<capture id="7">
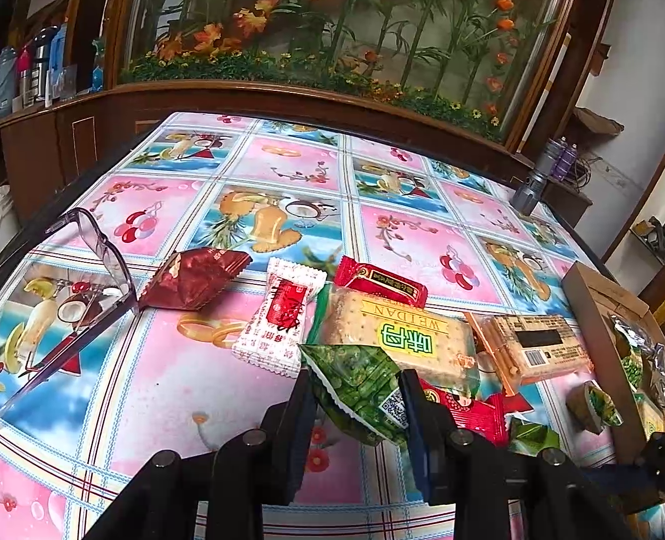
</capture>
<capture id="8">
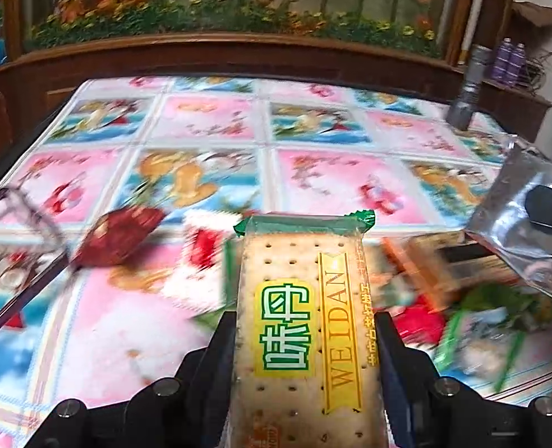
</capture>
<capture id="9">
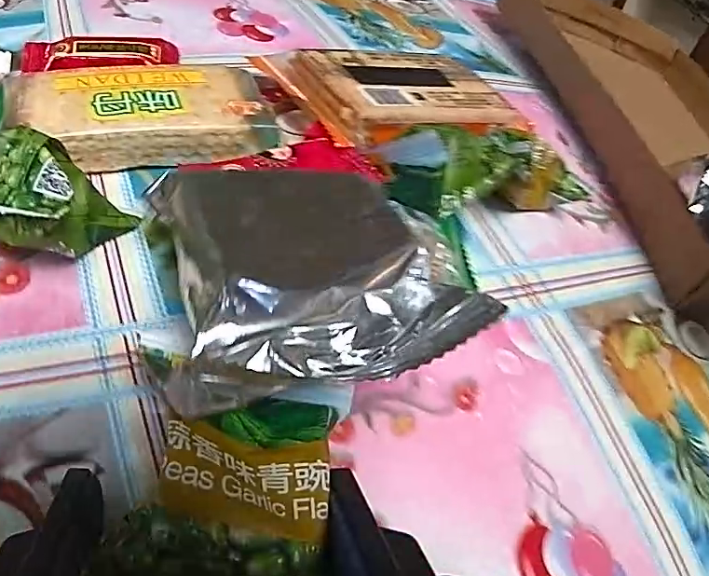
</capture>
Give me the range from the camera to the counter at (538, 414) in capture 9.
179 millimeters
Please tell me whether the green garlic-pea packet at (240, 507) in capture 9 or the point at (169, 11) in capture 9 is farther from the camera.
The point at (169, 11) in capture 9
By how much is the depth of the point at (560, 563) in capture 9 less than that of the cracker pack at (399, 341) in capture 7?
23 millimeters
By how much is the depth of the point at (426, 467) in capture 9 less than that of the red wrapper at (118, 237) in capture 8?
47 millimeters
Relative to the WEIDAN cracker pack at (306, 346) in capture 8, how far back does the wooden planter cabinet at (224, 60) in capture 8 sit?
1022 millimeters
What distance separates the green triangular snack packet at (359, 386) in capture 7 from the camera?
100 millimeters
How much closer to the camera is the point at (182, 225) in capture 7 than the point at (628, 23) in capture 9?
197 millimeters
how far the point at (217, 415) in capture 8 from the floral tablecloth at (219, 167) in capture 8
274 millimeters
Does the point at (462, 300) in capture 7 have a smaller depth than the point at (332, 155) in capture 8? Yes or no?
Yes
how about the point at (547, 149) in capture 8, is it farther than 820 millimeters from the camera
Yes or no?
Yes
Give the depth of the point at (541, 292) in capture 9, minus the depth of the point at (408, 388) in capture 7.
121 millimeters
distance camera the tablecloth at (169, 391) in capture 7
136 millimeters
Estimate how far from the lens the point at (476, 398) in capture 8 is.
65 millimeters
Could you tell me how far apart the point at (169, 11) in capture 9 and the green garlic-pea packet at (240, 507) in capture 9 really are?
282 millimeters
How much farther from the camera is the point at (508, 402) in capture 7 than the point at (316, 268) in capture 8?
47 millimeters
